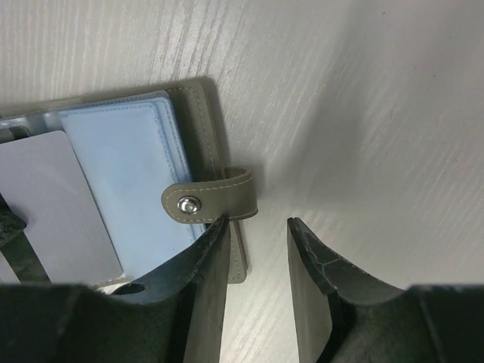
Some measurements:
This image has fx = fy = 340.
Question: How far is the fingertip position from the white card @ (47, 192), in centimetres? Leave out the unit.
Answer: 10.0

